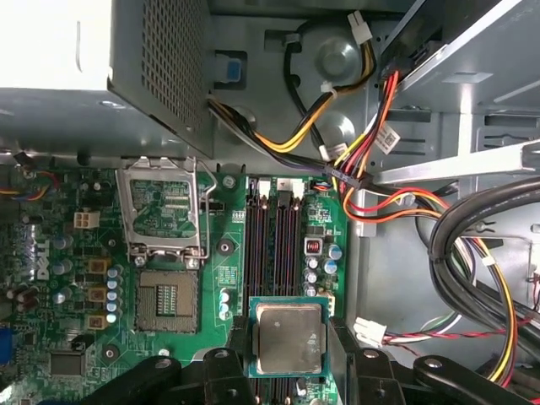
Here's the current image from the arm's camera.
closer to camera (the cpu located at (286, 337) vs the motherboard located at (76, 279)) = cpu
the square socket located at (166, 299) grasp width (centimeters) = 4.0
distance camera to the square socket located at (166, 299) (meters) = 0.220
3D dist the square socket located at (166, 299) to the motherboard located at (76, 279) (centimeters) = 6.1
